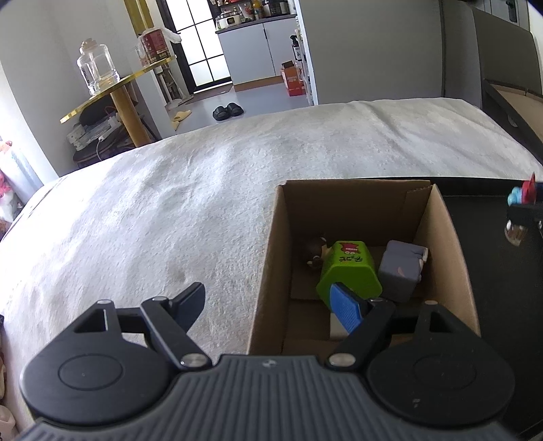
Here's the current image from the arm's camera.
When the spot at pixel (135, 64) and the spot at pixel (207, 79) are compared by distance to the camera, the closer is the spot at pixel (135, 64).
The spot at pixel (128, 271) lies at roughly 34.0 cm from the camera.
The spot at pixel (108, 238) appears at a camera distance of 42.0 cm.
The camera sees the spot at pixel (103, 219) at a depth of 48.0 cm.
